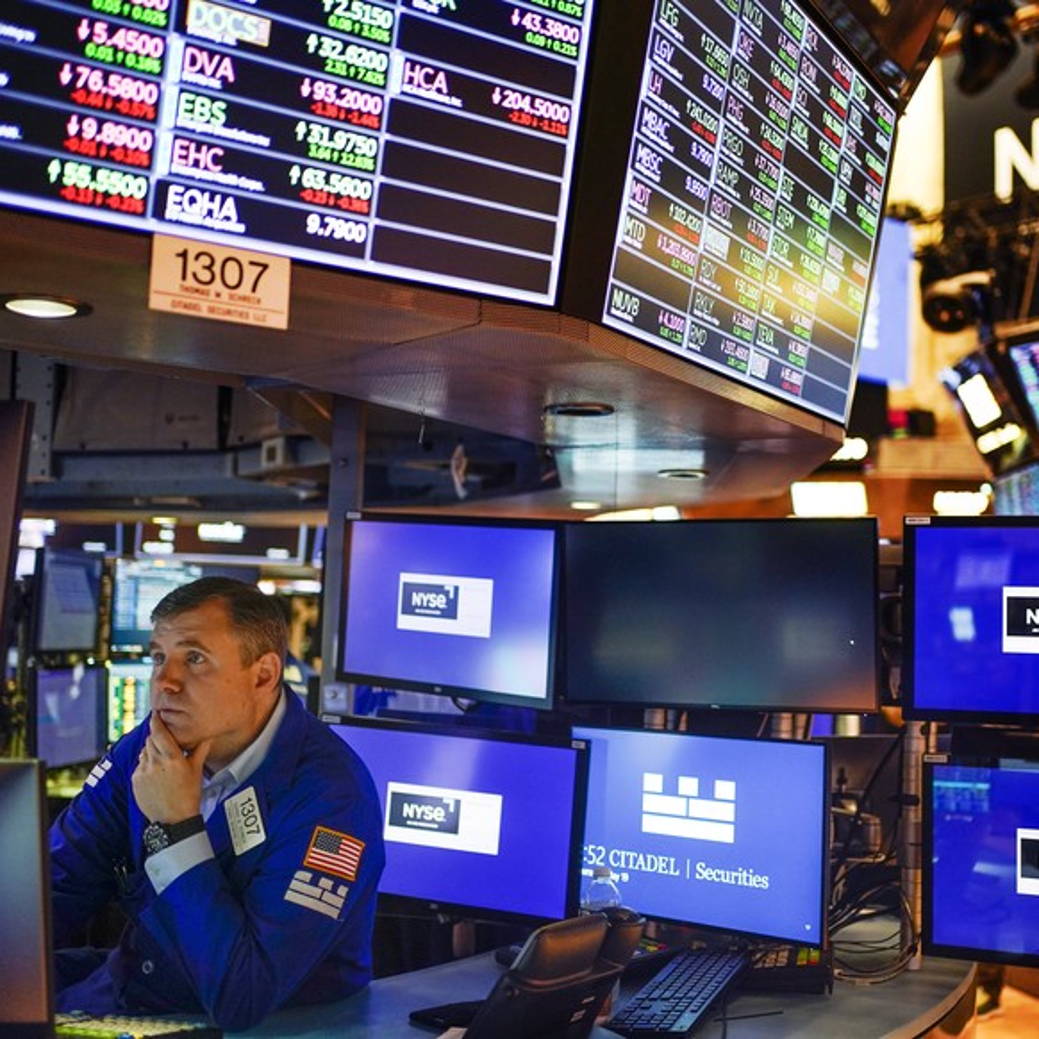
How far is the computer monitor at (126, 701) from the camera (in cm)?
484.0
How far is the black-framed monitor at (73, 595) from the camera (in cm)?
458.2
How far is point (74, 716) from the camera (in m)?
4.590
